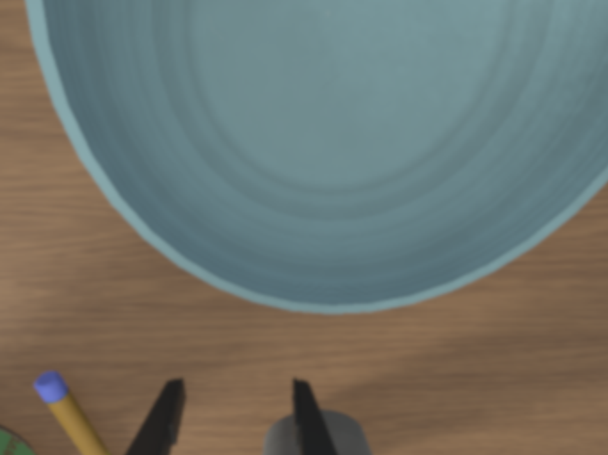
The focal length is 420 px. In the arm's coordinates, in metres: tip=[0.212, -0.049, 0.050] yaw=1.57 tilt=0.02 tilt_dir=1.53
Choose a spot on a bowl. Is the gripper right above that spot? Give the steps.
Bowl: pixel (372, 16)
Spot straight below the gripper: (242, 322)
Error right in the image ~ 0.036 m
Error up in the image ~ 0.100 m
Image right, in the arm's axes = (cos(yaw), sin(yaw)) = (cos(1.57), sin(1.57)) = (0.001, 1.000)
Image up, in the arm's axes = (-sin(yaw), cos(yaw)) = (-1.000, 0.001)
Move = error right * image right + error up * image up = 0.036 * (0.001, 1.000) + 0.100 * (-1.000, 0.001) = (-0.100, 0.036) m
New position = tip + move = (0.212, -0.049) + (-0.100, 0.036) = (0.112, -0.013) m
Length of the move = sqrt((-0.100)**2 + 0.036**2) = 0.106 m
Lined up (within 0.02 m)? 0.106 >= 0.02, so no
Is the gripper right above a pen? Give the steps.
Pen: pixel (77, 423)
Spot straight below the gripper: (242, 322)
Error right in the image ~ -0.074 m
Error up in the image ~ -0.050 m
Image right, in the arm's axes = (cos(yaw), sin(yaw)) = (cos(1.57), sin(1.57)) = (0.001, 1.000)
Image up, in the arm's axes = (-sin(yaw), cos(yaw)) = (-1.000, 0.001)
Move = error right * image right + error up * image up = -0.074 * (0.001, 1.000) + (-0.050) * (-1.000, 0.001) = (0.050, -0.074) m
New position = tip + move = (0.212, -0.049) + (0.050, -0.074) = (0.262, -0.123) m
Length of the move = sqrt(0.050**2 + (-0.074)**2) = 0.089 m
Lined up (within 0.02 m)? 0.089 >= 0.02, so no
